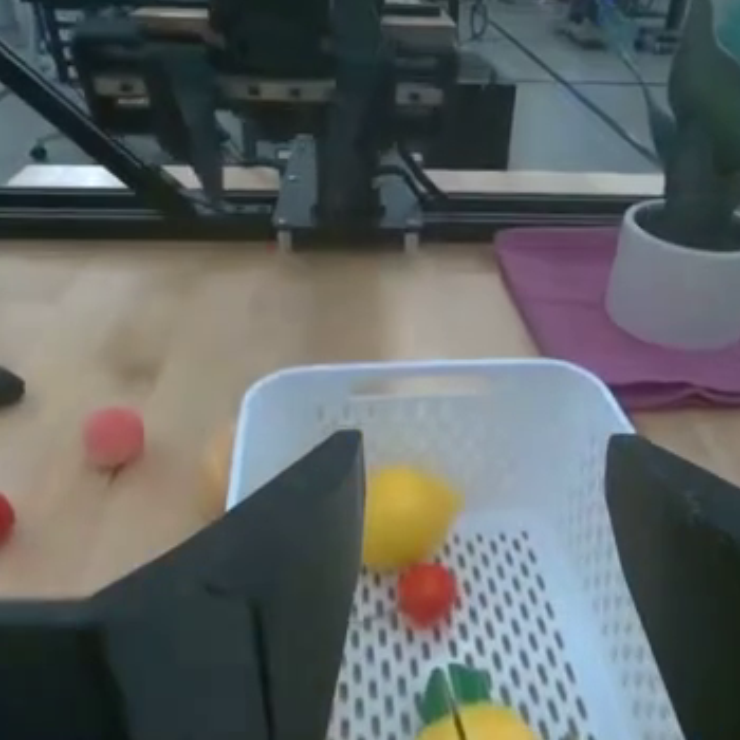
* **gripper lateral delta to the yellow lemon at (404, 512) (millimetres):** left 14
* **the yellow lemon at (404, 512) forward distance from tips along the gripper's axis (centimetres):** 15.5
